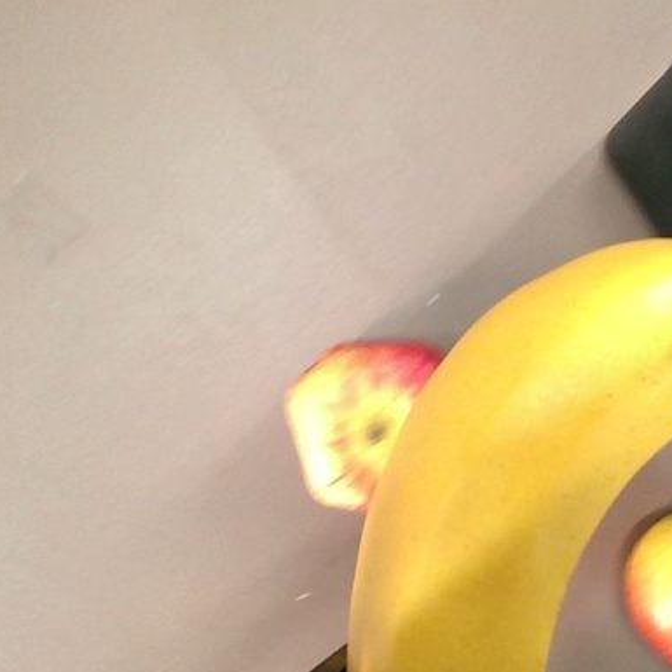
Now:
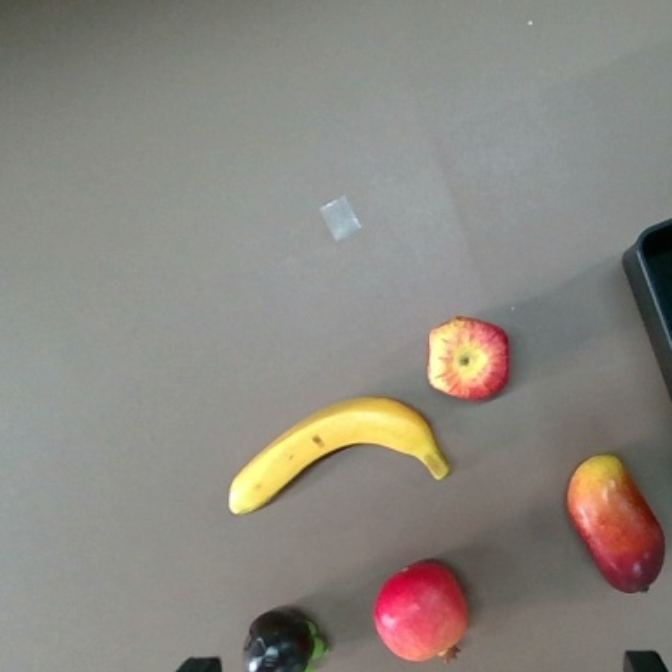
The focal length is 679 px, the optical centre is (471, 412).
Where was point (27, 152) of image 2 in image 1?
out of view
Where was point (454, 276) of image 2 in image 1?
[306, 270]
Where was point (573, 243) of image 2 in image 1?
[509, 148]
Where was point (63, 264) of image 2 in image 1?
out of view
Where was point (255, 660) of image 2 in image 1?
out of view
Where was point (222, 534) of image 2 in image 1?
out of view
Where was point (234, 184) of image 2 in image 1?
out of view
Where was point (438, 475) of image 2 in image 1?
hidden
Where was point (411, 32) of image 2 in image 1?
out of view
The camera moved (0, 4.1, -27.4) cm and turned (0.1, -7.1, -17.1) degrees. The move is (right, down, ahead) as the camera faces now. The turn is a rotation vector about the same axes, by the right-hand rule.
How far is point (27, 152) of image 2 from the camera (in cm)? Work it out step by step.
In image 1: out of view, so can't triangulate
Depth ~ 54.9 cm
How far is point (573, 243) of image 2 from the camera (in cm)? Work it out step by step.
In image 1: (509, 148)
Lens distortion: small
With the camera's turn undone = (509, 148) rotated by (-0.1, 7.1, 17.1) degrees = (671, 180)
Parallax in x = 671 - 573 = 98 px
Pixels from centre = 671 - 471 = 200 px
Depth = (focal length * move right - pixels from centre * move ahead) / parallax = (679 * 0 - 200 * (-27.4)) / 98 = (0 - (-5480)) / 98 = 5480 / 98 = 55.9 cm
